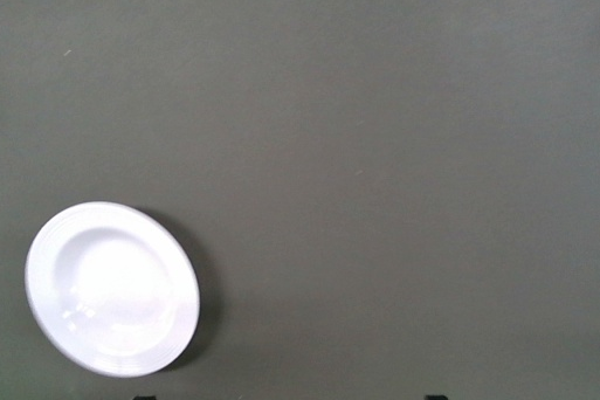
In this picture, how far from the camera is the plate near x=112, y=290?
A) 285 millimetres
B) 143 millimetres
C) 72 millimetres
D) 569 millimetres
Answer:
D
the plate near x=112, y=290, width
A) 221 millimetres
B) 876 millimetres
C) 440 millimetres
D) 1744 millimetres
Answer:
A
